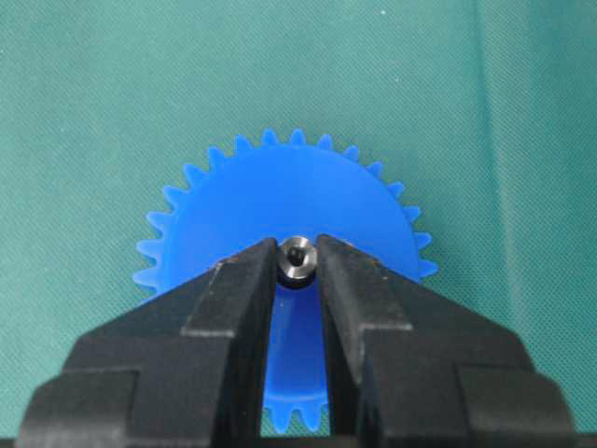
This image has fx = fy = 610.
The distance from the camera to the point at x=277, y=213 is 18 cm.
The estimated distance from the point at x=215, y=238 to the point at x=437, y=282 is 8 cm.
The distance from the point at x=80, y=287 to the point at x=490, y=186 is 15 cm.
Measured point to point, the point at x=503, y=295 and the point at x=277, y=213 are 9 cm apart.
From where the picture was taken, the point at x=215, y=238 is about 18 cm away.
